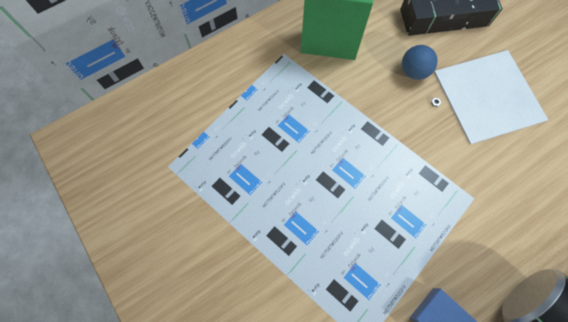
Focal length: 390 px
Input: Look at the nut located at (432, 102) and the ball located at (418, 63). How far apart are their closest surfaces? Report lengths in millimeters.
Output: ~27 mm
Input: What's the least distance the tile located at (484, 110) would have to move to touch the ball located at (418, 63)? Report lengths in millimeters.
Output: ~11 mm
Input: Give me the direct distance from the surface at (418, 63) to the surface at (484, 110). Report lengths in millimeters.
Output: ~106 mm
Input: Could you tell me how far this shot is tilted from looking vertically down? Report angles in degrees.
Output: ~18°
